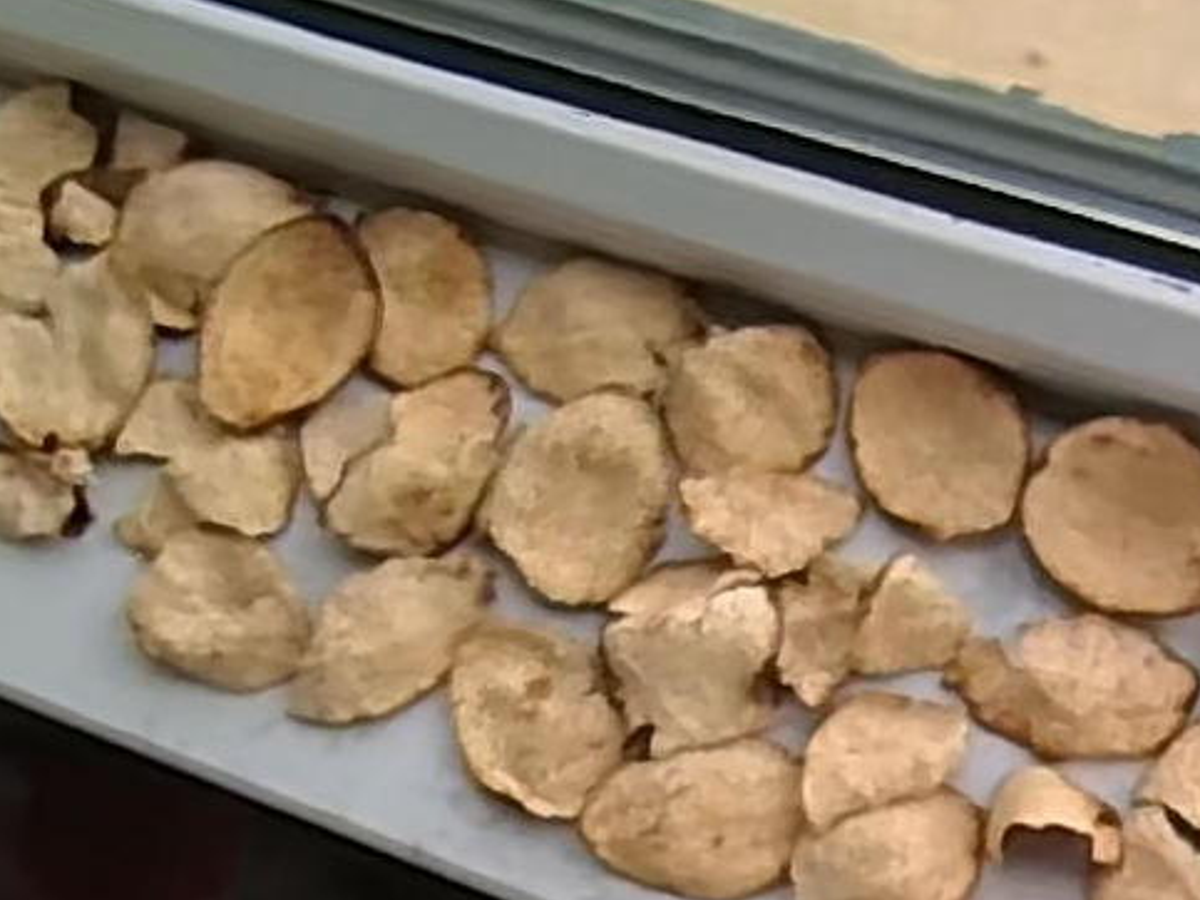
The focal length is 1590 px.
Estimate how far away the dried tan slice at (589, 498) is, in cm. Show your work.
Opposite edges: (595, 391), (595, 606)
Physical span ≈ 5.3 cm
Span in pixels = 606 − 391 = 215 px
Depth = focal length × physical span ÷ span in pixels = 1590 × 5.3 ÷ 215 = 39.2 cm
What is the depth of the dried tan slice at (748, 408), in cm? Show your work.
Opposite edges: (660, 398), (835, 398)
Physical span ≈ 4.3 cm
Span in pixels = 835 − 660 = 175 px
Depth = focal length × physical span ÷ span in pixels = 1590 × 4.3 ÷ 175 = 39.1 cm
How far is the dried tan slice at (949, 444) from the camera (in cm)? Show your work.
Opposite edges: (938, 351), (938, 540)
Physical span ≈ 4.6 cm
Span in pixels = 540 − 351 = 189 px
Depth = focal length × physical span ÷ span in pixels = 1590 × 4.6 ÷ 189 = 38.7 cm
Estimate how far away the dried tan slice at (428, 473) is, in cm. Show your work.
Opposite edges: (483, 368), (372, 555)
Physical span ≈ 5.4 cm
Span in pixels = √((483 − 372)² + (555 − 368)²) = 217 px
Depth = focal length × physical span ÷ span in pixels = 1590 × 5.4 ÷ 217 = 39.6 cm
